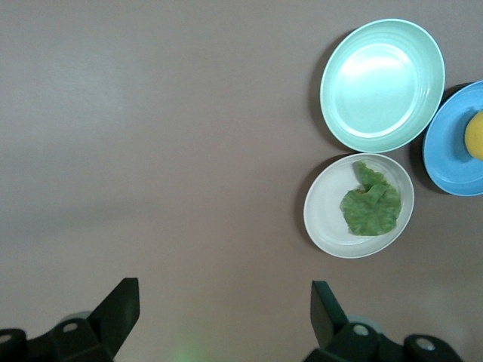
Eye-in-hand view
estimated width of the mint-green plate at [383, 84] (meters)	0.20
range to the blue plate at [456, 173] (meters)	0.52
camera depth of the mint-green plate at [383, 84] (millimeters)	466
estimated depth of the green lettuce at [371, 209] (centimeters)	52
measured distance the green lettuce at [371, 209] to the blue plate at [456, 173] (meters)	0.17
